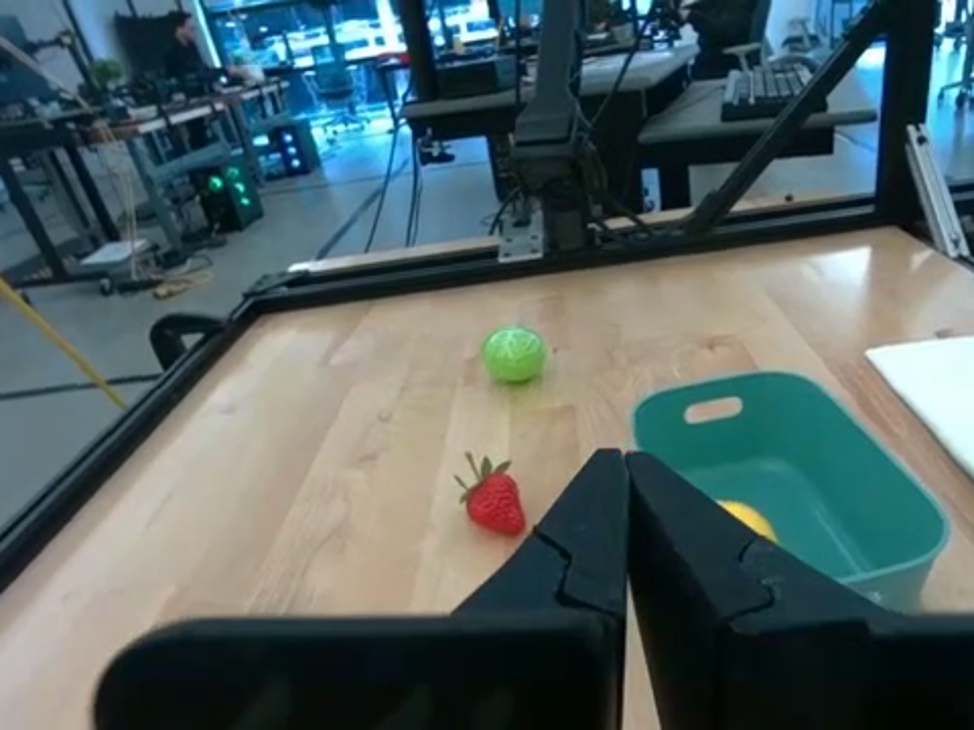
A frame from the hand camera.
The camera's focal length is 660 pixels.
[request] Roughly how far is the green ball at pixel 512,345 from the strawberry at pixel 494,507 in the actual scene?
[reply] roughly 0.171m
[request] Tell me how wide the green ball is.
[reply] roughly 0.047m
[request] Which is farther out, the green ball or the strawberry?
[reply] the green ball
